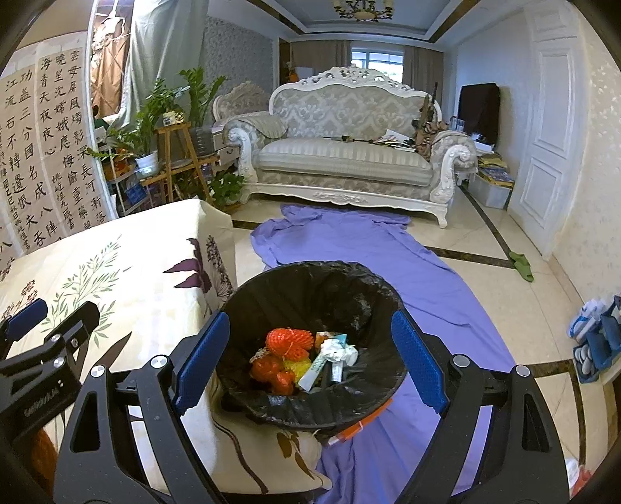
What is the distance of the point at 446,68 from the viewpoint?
11.316 feet

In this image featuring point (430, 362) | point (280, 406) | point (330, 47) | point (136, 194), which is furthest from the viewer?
point (330, 47)

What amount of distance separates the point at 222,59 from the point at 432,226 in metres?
3.522

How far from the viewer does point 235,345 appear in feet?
1.101

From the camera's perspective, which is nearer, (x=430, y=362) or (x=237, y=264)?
(x=430, y=362)

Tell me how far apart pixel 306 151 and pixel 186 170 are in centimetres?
82.6

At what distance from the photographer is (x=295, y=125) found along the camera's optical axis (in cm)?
205.4

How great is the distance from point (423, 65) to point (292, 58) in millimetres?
3065

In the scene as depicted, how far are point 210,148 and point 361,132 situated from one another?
1.291m

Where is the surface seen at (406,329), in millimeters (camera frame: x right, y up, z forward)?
(40, -34, 92)

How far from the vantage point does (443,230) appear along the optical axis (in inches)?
62.08

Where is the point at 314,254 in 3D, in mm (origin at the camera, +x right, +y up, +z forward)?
(14, -24, 1333)

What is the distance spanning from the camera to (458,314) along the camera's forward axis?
953mm

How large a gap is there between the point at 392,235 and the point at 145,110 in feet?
5.866

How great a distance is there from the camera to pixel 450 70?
3.344m

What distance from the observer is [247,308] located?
14.33 inches

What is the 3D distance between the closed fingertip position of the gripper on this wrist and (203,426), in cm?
13.3

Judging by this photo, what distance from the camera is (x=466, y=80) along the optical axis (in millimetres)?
2732

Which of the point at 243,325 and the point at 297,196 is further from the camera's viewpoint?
the point at 297,196

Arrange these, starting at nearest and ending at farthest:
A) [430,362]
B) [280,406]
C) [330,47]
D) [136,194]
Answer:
1. [430,362]
2. [280,406]
3. [136,194]
4. [330,47]

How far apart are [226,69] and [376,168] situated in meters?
2.952

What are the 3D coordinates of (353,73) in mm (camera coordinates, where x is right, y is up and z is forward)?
(406, 1724, 1839)

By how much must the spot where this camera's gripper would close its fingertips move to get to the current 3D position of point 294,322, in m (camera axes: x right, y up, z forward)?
(-0.033, -0.095, 0.296)

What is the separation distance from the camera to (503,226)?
1688mm

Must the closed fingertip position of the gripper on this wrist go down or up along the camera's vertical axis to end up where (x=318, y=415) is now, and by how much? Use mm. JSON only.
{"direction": "down", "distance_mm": 139}

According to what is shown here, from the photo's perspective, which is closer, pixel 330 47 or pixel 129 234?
pixel 129 234

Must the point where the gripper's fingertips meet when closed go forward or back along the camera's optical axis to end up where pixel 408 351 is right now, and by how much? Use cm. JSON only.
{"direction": "back", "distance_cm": 4.1}
